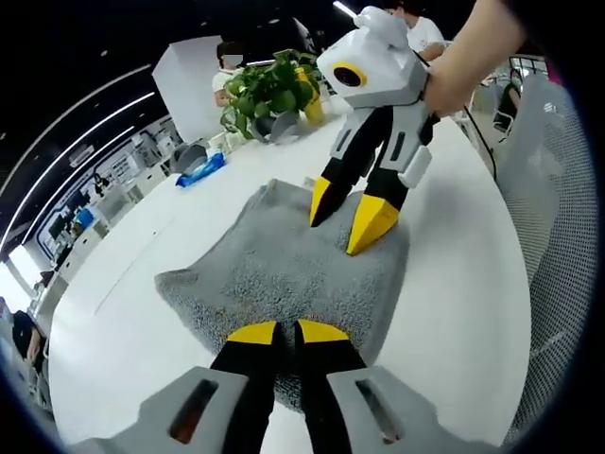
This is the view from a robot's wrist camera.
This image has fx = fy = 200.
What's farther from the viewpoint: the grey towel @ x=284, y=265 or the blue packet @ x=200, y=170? The blue packet
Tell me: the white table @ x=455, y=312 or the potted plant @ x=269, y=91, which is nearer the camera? The white table
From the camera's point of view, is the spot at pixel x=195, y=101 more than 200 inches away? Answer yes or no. No
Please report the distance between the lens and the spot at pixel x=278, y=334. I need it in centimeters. Approx. 9.7 centimeters
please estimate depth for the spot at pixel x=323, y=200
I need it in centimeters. Approx. 18.7 centimeters
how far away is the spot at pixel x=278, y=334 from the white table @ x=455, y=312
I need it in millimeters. Approx. 127 millimeters
